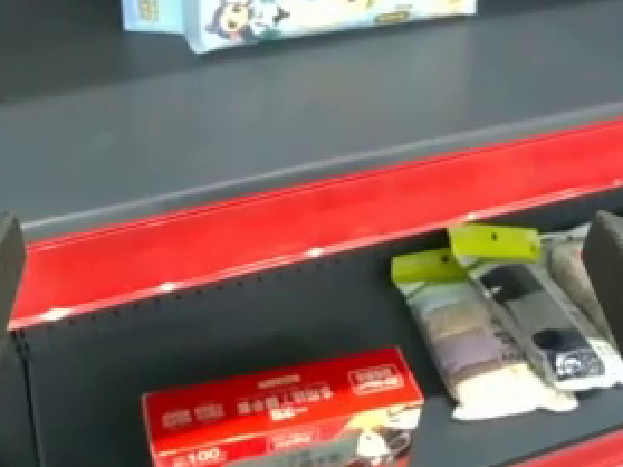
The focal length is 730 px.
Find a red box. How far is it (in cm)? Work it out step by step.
Pixel: (266, 436)
Opposite edges: (154, 460), (417, 409)
Size in the image = √((417 - 154)² + (460 - 409)²) = 268 px
True size ≈ 23.1 cm
Distance = focal length · true size / size in the image = 730 · 23.1 / 268 = 62.9 cm
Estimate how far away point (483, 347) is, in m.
0.79
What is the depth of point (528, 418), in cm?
75.4
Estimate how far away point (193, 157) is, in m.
0.39
